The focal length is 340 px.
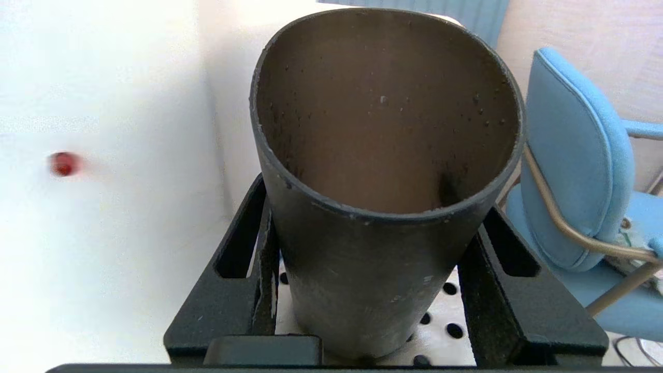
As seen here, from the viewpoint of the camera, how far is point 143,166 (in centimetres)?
12.0

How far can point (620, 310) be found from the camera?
0.624 metres

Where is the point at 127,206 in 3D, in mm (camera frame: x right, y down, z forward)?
(-78, 6, 127)

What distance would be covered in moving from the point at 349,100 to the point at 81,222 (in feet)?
0.398

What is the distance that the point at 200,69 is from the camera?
4.49 inches

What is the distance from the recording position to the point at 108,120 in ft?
0.350

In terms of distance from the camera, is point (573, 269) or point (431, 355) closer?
point (431, 355)

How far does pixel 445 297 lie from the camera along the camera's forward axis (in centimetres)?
19.9

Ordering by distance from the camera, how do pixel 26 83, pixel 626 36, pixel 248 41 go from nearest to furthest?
pixel 26 83 → pixel 248 41 → pixel 626 36

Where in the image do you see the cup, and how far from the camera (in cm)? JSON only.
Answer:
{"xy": [383, 155], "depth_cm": 17.7}

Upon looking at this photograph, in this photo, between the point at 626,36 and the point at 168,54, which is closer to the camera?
the point at 168,54

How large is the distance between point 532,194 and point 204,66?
0.794 m

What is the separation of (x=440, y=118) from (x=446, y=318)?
0.112 meters

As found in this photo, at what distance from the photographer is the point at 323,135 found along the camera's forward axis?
16.6 cm

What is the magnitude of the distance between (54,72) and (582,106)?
2.108 feet

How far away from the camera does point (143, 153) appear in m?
0.117

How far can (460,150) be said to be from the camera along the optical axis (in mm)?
140

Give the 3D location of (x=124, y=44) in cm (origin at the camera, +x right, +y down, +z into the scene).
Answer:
(-6.0, -4.3, 9.7)
